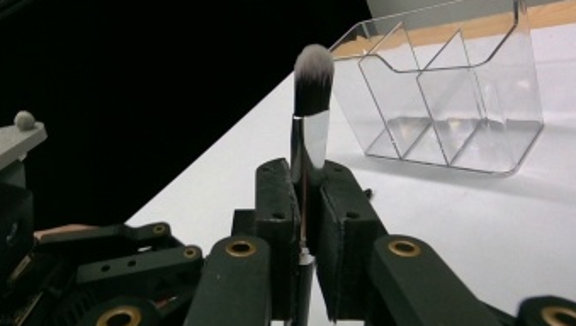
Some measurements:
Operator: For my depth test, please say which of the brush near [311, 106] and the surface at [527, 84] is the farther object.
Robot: the surface at [527, 84]
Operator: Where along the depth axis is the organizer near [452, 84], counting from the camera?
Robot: approx. 0.226 m
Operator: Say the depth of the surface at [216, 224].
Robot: approx. 0.375 m
